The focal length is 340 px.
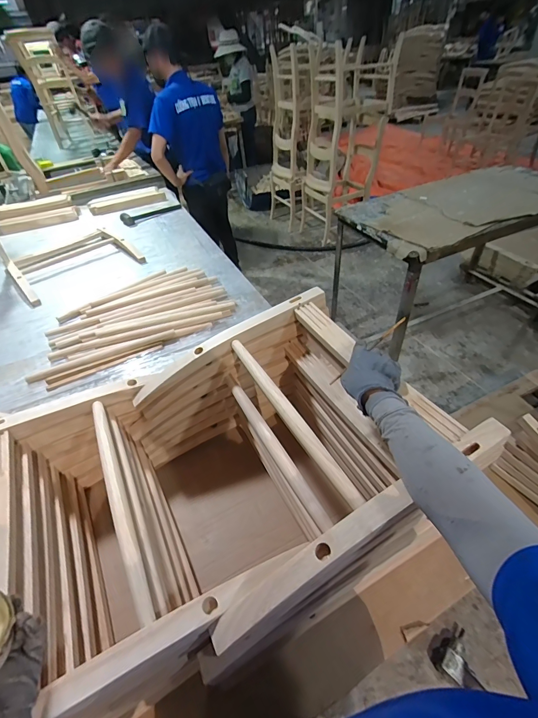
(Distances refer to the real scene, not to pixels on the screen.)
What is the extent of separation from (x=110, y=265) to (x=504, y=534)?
63.23 inches

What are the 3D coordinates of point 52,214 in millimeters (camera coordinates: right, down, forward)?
(-1289, -859, 2059)

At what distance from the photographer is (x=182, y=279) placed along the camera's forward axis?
1317 mm

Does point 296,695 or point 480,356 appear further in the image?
point 480,356

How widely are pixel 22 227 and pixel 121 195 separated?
623mm

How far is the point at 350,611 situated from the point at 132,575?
39.1 cm

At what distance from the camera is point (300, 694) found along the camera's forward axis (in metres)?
0.52

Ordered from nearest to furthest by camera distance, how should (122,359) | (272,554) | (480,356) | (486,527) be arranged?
(486,527), (272,554), (122,359), (480,356)

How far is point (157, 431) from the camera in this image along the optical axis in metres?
0.75

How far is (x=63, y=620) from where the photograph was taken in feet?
1.69

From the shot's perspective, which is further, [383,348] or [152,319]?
[383,348]

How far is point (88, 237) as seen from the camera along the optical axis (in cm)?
174.1

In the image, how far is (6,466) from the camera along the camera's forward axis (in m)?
0.56

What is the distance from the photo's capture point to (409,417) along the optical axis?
1.450 ft

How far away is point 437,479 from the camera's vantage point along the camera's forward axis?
14.69 inches

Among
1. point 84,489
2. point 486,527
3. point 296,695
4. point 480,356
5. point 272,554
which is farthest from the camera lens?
point 480,356

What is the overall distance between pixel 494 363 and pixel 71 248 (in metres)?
2.45

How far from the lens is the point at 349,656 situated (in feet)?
1.84

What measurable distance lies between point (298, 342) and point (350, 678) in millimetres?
604

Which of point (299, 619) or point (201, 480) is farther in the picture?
point (201, 480)

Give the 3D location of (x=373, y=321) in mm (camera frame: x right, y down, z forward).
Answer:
(733, -262, 2402)

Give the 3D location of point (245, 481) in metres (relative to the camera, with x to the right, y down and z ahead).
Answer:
(-0.055, 0.284, 0.795)

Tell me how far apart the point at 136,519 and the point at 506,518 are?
47.8cm
